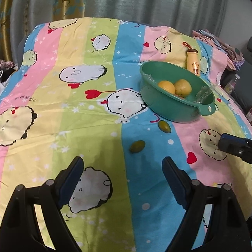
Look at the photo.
Estimate the true distance between point (61, 40) and the green plastic basin @ (172, 112). (Unit: mm) Use a full sentence.

The Euclidean distance from point (61, 40) to the green plastic basin @ (172, 112) measures 506 mm.

Work out how far the beige bottle @ (192, 63) is from the camera's viewpoint. (Unit: mm) Use a full sentence.

Along the camera's viewing axis, the beige bottle @ (192, 63) is 441 mm out.

Need depth of point (135, 33) from the camera. (Unit: mm) Use a full sentence.

From the lens, point (135, 33) is about 407 mm away.

Give the depth of the green plastic basin @ (172, 112) relative to the camera. (Unit: mm) Use a full sentence.

Relative to the camera, the green plastic basin @ (172, 112) sits at a depth of 231 mm.

